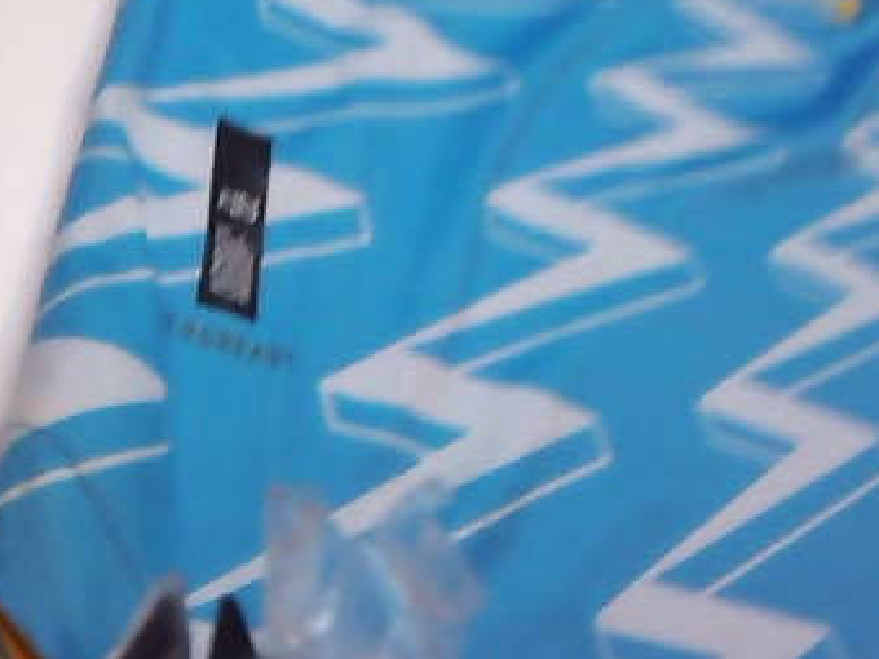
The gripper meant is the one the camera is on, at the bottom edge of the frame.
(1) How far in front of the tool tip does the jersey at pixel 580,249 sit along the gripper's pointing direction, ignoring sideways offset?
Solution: Approx. 235 millimeters.
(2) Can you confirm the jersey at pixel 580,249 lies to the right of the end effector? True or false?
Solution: true
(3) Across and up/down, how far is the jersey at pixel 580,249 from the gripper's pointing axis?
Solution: Right: 87 millimeters, then down: 113 millimeters.
